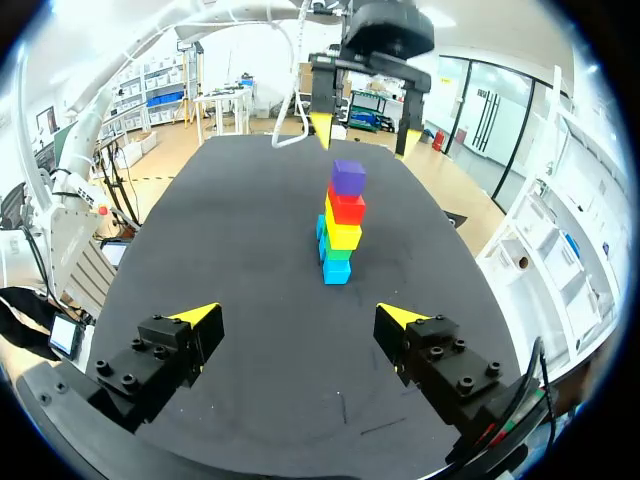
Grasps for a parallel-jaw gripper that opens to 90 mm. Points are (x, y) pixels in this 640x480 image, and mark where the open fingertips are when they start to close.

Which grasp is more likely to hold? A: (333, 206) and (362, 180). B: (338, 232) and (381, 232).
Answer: A

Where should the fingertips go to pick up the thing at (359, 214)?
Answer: [[324, 194], [369, 197]]

